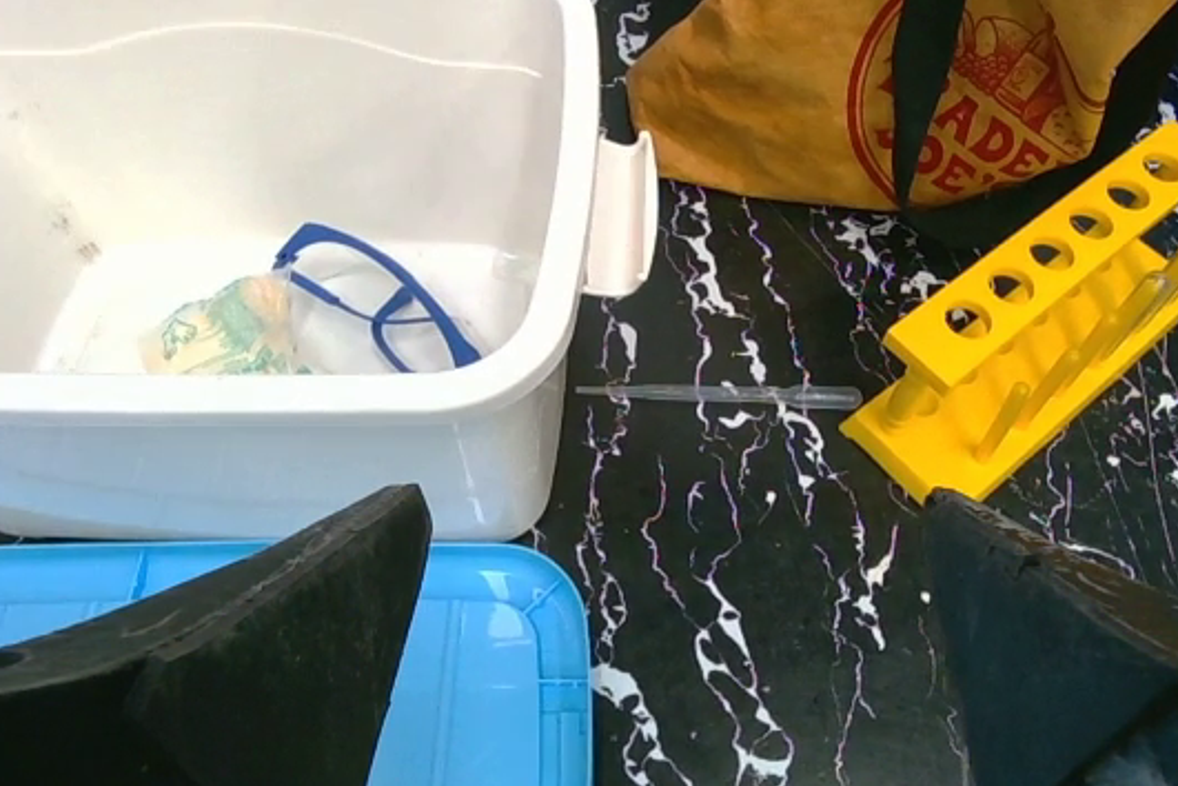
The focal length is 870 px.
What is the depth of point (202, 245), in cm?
49.8
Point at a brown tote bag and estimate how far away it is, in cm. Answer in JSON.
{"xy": [943, 7], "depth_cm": 41.3}
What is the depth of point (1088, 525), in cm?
44.5
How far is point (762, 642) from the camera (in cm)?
40.7
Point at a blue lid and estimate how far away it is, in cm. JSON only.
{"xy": [502, 740], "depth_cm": 37.3}
